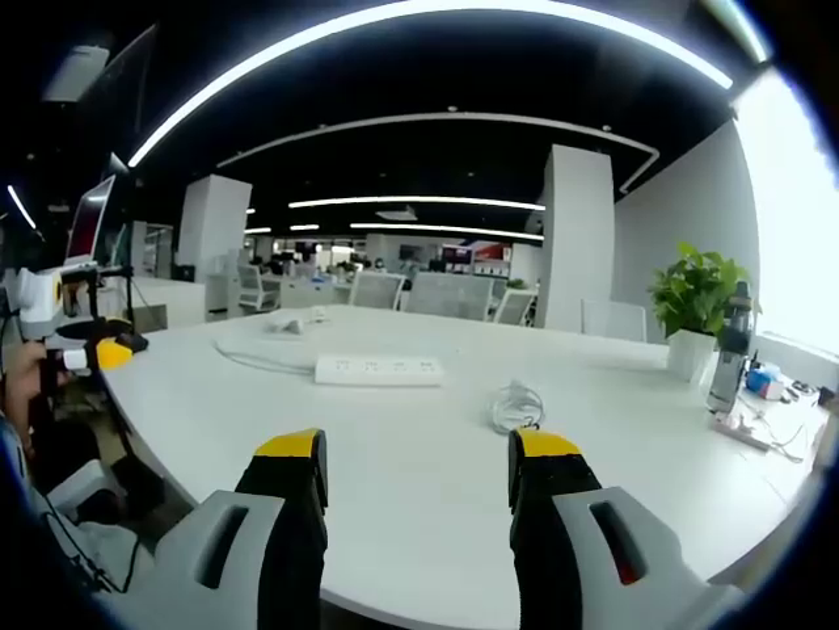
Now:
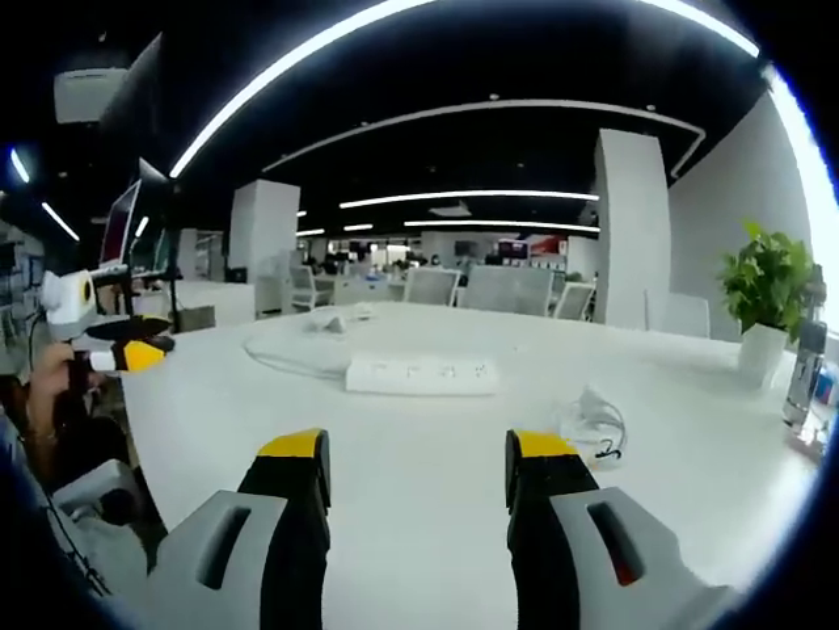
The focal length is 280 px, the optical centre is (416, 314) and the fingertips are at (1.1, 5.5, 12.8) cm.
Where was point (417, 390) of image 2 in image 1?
[376, 383]
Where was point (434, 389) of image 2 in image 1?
[391, 382]
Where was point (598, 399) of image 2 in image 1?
[523, 387]
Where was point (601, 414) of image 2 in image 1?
[525, 398]
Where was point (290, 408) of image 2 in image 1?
[264, 402]
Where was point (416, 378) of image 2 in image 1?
[375, 373]
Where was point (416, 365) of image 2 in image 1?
[375, 362]
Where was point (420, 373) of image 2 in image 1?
[380, 369]
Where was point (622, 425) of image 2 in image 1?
[540, 406]
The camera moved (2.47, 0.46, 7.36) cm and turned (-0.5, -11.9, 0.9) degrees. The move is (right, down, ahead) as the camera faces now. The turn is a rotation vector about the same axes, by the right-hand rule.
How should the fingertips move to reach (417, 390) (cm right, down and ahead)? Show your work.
In image 1: (376, 383)
Lens distortion: too large to triangulate
Estimated depth ≈ 33.7 cm
Right of the camera ≈ 0.1 cm
Down from the camera ≈ 9.4 cm
Offset = (right, down, depth) − fingertips = (0.1, 9.4, 33.7) − (1.1, 5.5, 12.8) = (-1.0, 3.9, 20.9) cm
Between the fingers? no
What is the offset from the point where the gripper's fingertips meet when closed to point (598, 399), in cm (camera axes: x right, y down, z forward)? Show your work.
In image 1: (523, 387)
Lens distortion: too large to triangulate
Estimated depth ≈ 24.9 cm
Right of the camera ≈ 19.9 cm
Down from the camera ≈ 9.3 cm
Offset = (right, down, depth) − fingertips = (19.9, 9.3, 24.9) − (1.1, 5.5, 12.8) = (18.8, 3.8, 12.1) cm
Between the fingers? no
